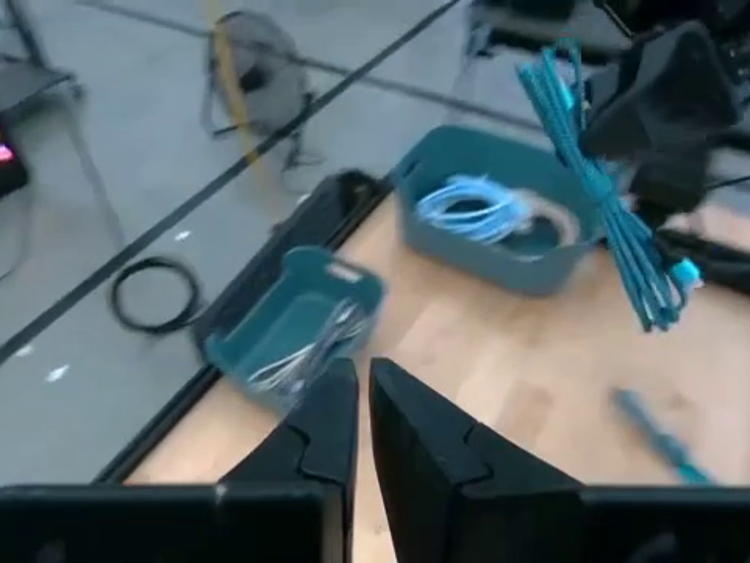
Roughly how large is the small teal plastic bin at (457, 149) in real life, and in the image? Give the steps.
Actual size ≈ 28.2 cm
Edge pixels: (398, 164), (592, 248)
Apparent size = √((592 - 398)² + (248 - 164)²) = 211 px
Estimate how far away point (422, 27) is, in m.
3.220
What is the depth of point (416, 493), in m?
0.072
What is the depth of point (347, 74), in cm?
284.6
